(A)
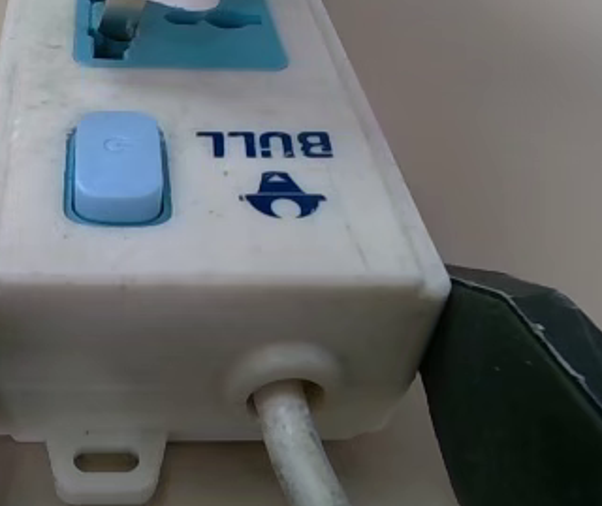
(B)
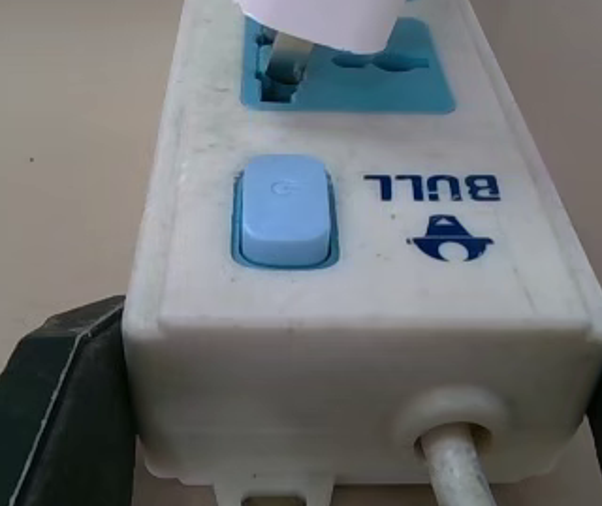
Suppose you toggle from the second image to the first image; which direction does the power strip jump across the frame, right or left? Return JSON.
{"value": "left"}
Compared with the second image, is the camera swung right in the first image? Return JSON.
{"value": "yes"}
